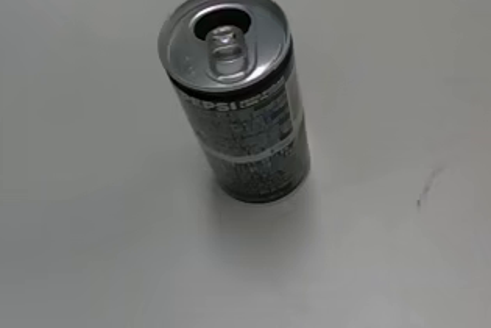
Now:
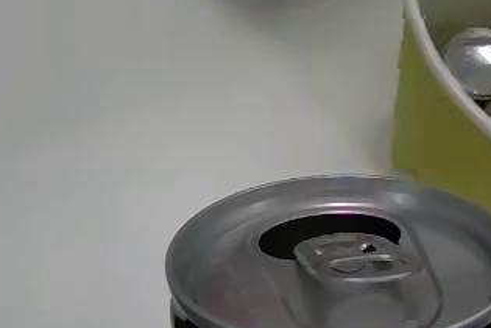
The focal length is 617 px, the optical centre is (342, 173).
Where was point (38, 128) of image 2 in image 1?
out of view
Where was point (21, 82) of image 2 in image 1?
out of view
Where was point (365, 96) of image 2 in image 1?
out of view
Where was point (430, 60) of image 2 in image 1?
out of view
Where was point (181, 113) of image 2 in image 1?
out of view
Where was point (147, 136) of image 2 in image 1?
out of view
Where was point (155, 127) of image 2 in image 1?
out of view
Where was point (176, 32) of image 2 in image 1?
out of view
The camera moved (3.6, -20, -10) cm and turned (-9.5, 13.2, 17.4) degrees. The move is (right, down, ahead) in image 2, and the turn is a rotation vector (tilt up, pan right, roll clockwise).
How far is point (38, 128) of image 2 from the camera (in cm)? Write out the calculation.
Same point in image 1: out of view, so can't triangulate
Estimated depth ≈ 46.6 cm
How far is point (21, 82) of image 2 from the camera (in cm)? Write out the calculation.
Same point in image 1: out of view, so can't triangulate
Estimated depth ≈ 47.9 cm
